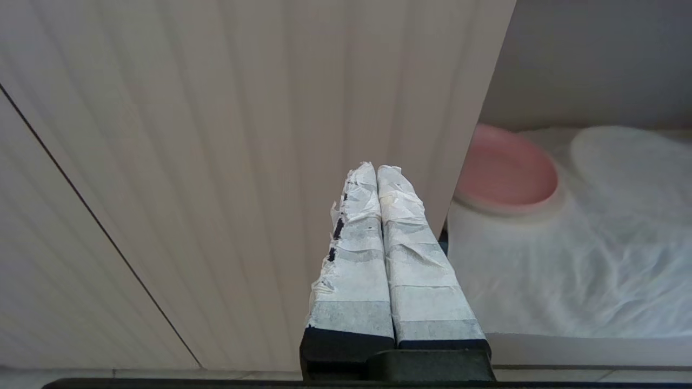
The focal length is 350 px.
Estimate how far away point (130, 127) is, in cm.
32.2
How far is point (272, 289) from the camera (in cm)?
51.4
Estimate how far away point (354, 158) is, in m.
0.342
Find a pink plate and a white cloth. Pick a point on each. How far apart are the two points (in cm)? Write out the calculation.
Pink plate: pixel (508, 177), depth ≈ 57.4 cm
White cloth: pixel (575, 272), depth ≈ 52.2 cm
Offset across the image ≈ 16.3 cm
Depth offset = 57.4 - 52.2 = 5.2 cm
Total distance = sqrt(offset across the image^2 + depth offset^2) = sqrt(16.3^2 + 5.2^2) = 17.1 cm
